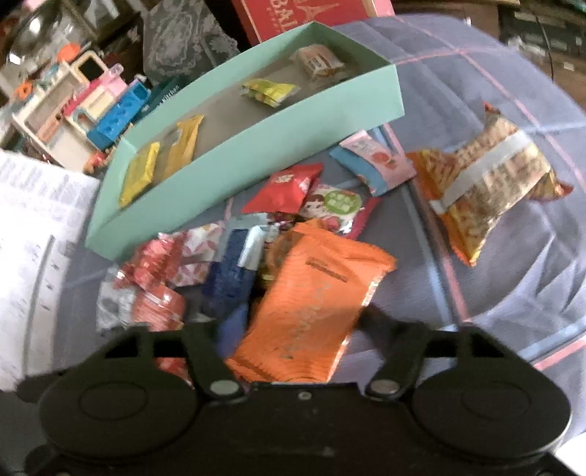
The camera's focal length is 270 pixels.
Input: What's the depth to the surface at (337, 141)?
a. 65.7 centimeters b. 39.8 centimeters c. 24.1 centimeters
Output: c.
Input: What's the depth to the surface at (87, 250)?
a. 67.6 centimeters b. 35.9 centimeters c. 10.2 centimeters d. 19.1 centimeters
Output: b.
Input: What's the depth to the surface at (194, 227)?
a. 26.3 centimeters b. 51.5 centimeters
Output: a.
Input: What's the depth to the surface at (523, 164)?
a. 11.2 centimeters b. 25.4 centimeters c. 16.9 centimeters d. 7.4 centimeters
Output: a.
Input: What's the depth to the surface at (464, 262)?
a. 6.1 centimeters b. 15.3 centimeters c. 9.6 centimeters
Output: b.
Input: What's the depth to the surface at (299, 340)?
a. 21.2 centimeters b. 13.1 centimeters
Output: b.
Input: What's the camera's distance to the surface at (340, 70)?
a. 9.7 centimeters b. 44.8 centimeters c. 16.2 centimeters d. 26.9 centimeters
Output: d.
